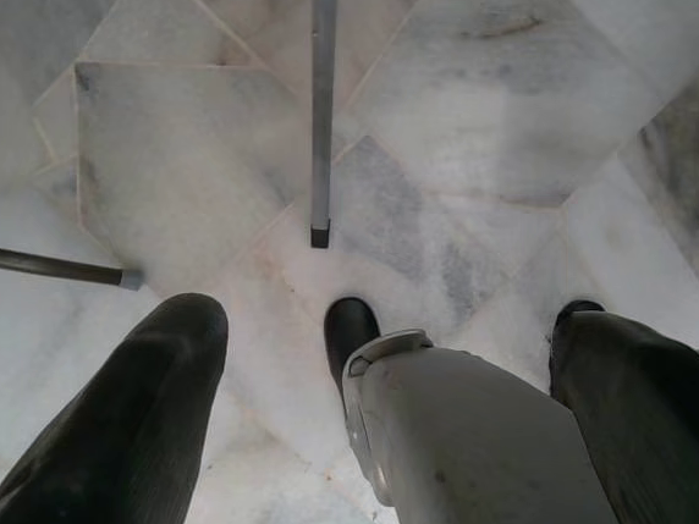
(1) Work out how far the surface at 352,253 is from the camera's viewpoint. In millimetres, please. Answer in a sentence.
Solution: The surface at 352,253 appears at a camera distance of 623 mm.
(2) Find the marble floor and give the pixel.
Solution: 198,149
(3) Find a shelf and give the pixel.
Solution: I can't see the shelf here.
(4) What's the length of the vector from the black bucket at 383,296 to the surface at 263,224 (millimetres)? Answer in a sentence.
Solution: I can't answer that: there isn't a black bucket in the photo.
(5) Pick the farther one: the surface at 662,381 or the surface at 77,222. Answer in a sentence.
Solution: Checking the surface at 662,381 against the surface at 77,222, the farther from the camera turns out to be the surface at 77,222.
